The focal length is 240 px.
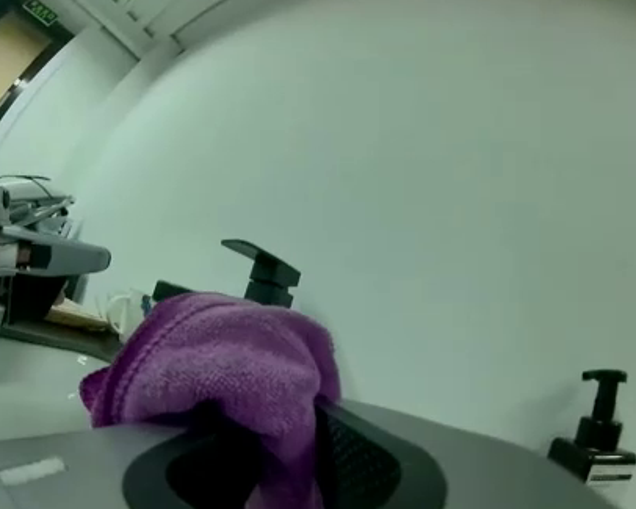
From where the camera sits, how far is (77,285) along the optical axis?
574 mm

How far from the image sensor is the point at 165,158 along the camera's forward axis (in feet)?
2.176

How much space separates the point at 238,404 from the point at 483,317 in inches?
9.74

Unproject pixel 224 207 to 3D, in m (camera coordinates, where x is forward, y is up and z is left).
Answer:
(0.431, 0.093, 0.177)

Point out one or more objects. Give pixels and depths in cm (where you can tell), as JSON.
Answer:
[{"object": "cloth", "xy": [220, 354]}, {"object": "faucet", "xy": [262, 270], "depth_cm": 23.7}]

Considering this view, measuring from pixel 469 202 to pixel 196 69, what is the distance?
1.555 metres

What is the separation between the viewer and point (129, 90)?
4.894ft

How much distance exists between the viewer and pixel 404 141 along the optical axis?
0.342 metres

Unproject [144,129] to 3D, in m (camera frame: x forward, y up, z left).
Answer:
(0.937, 0.650, 0.840)

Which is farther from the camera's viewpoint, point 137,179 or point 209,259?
point 137,179

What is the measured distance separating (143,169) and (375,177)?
0.835m

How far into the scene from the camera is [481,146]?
293mm

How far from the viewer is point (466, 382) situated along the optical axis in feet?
0.642

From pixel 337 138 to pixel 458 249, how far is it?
0.890 feet

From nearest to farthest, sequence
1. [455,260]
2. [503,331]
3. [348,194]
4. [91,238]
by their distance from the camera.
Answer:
[503,331] → [455,260] → [348,194] → [91,238]

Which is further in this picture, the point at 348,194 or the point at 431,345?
the point at 348,194

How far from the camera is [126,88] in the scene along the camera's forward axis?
1.476 metres

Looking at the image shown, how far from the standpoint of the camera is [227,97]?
67.4 centimetres
